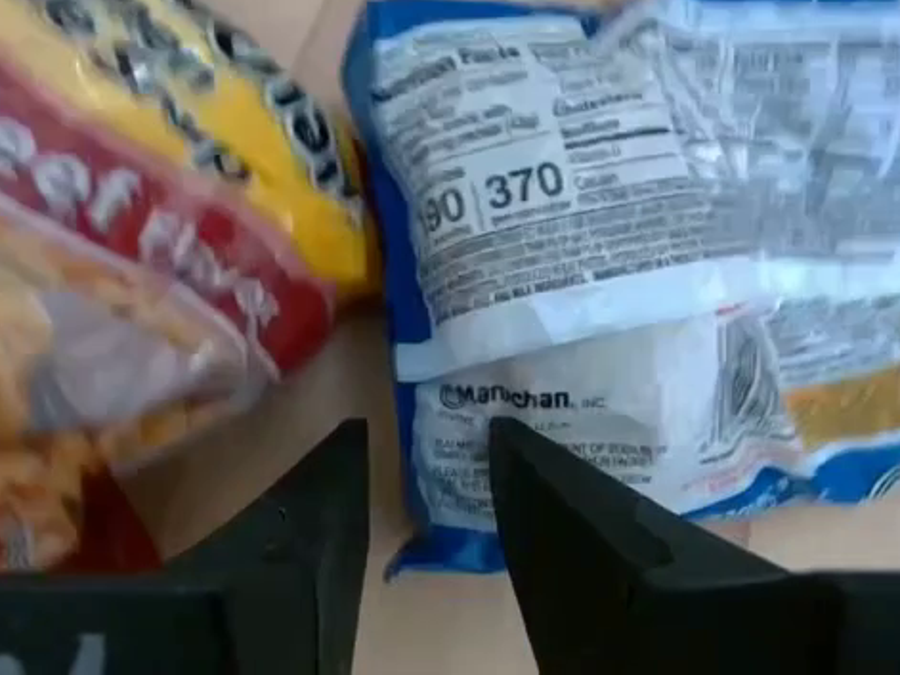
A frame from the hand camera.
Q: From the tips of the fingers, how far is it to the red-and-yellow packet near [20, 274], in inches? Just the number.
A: 2.7
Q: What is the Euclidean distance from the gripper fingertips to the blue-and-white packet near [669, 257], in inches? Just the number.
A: 1.9
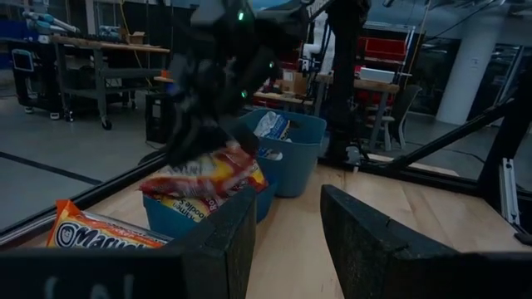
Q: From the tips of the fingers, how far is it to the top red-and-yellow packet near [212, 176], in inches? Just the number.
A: 9.7
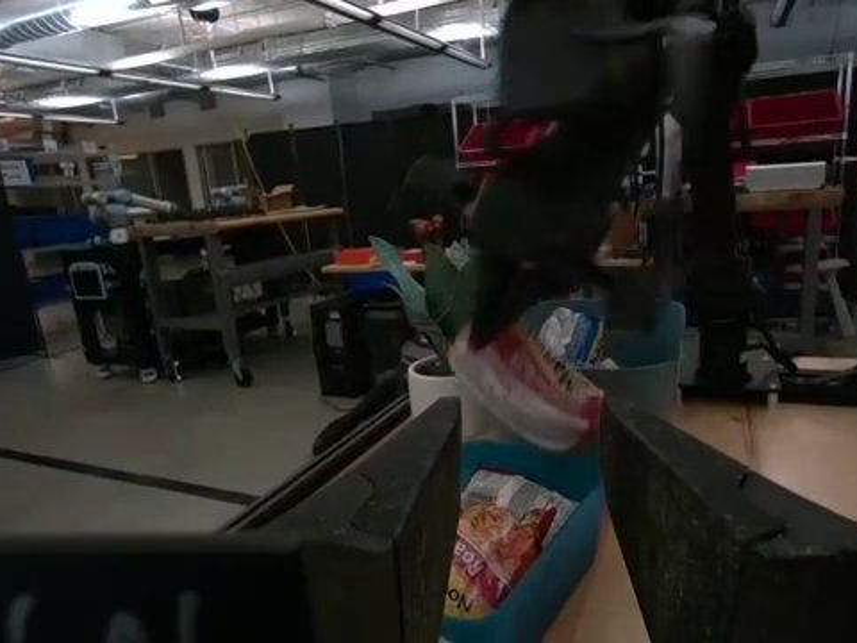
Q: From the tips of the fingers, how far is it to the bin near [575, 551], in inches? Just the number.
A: 12.4
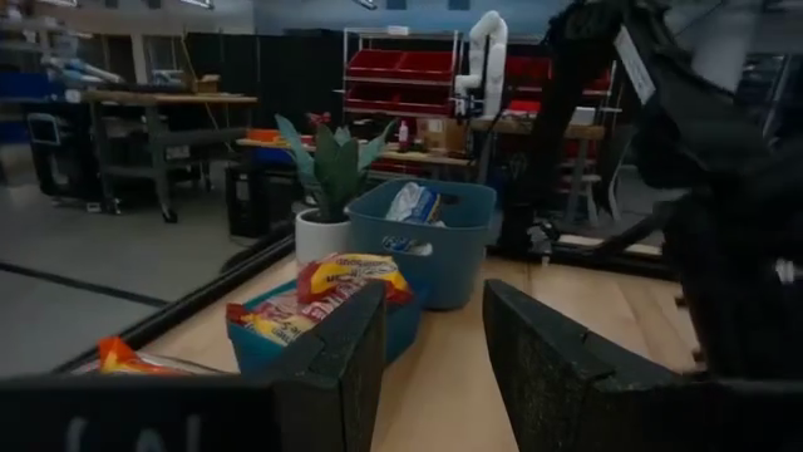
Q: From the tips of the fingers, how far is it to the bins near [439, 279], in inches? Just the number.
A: 15.8
